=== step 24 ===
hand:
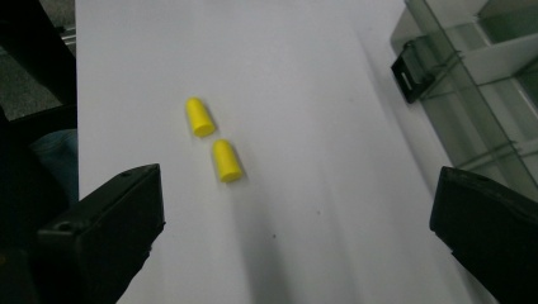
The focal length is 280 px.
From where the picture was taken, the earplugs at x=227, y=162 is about 0.152m away.
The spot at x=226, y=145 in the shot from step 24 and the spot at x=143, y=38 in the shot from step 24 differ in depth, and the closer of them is the spot at x=226, y=145 in the shot from step 24.
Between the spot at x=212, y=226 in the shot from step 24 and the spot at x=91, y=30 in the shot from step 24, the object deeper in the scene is the spot at x=91, y=30 in the shot from step 24.
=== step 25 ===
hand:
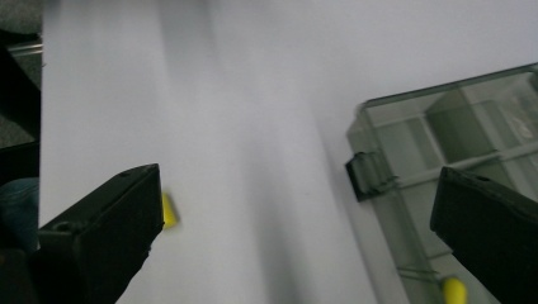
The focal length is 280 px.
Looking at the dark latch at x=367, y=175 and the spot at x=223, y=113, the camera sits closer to the dark latch at x=367, y=175.
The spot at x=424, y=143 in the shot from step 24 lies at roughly 0.162m from the camera.
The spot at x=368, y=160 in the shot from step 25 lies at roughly 0.158m from the camera.
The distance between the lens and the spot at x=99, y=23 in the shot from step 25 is 0.230m.
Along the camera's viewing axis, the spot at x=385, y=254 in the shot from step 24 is 0.143m out.
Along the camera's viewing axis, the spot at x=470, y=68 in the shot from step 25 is 0.223m out.
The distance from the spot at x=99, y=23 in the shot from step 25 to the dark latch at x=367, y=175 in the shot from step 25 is 0.243m.
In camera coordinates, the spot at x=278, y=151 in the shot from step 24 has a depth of 0.164m.
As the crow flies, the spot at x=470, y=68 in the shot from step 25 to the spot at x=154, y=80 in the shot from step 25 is 0.253m.
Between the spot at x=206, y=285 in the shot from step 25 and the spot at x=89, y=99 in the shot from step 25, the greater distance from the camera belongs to the spot at x=89, y=99 in the shot from step 25.
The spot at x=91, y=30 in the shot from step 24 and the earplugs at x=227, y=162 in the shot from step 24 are 0.153m apart.
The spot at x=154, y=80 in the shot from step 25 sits 0.213m from the camera.
